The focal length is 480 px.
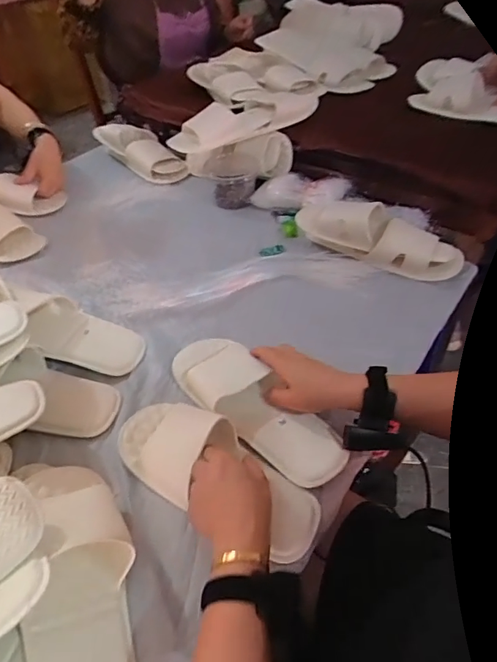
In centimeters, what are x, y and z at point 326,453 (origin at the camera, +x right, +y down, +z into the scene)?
(9.5, 14.8, 57.9)

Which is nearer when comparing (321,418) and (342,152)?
(321,418)

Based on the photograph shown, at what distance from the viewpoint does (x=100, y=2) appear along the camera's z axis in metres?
1.187

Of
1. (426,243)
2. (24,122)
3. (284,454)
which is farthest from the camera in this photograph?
(24,122)

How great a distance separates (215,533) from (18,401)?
0.975 feet

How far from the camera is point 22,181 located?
3.291 ft

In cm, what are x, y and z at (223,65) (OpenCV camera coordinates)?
(-6.3, -66.5, 119.0)

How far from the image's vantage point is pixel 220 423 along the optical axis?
22.41 inches

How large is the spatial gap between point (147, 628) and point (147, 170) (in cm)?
92.7

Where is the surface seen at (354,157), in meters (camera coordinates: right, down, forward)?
(0.213, -0.348, 0.954)

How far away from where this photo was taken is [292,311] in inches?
30.70

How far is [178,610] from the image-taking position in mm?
479

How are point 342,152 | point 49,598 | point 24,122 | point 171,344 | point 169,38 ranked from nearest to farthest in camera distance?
point 49,598
point 171,344
point 342,152
point 24,122
point 169,38

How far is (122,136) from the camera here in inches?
44.98

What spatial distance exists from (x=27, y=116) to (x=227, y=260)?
2.005 feet

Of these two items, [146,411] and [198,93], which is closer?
[146,411]

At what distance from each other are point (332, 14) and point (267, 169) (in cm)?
71.7

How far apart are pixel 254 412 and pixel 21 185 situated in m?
0.742

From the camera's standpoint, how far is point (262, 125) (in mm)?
1006

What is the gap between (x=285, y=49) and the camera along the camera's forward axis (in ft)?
3.974

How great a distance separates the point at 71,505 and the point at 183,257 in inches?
20.23

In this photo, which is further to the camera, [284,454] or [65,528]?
[284,454]

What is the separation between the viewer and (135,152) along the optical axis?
112.3 centimetres
